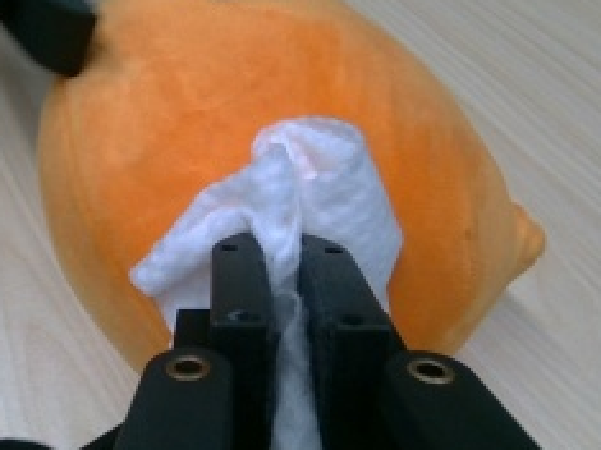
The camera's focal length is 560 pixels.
the spot at column 305, row 154 vs the spot at column 24, row 254 farther:
The spot at column 24, row 254.
the crumpled white wipe at pixel column 318, row 187 distance from lens:
110 mm.
closer one (the spot at column 492, row 8, the spot at column 364, row 448):
The spot at column 364, row 448.
depth reading for the spot at column 98, row 274:
120 mm.
the spot at column 93, row 423/the spot at column 374, row 389 farther from lens:
The spot at column 93, row 423.
